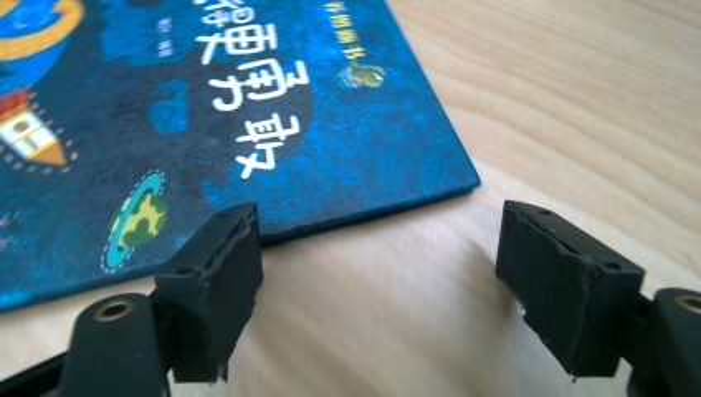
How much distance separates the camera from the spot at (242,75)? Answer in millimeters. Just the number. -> 123
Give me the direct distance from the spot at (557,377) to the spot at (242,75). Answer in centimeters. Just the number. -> 13.0
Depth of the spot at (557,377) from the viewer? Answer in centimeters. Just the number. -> 9.2
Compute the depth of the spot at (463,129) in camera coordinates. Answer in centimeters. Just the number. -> 12.8
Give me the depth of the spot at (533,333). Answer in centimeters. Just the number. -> 9.7
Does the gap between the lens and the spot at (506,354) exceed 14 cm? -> no
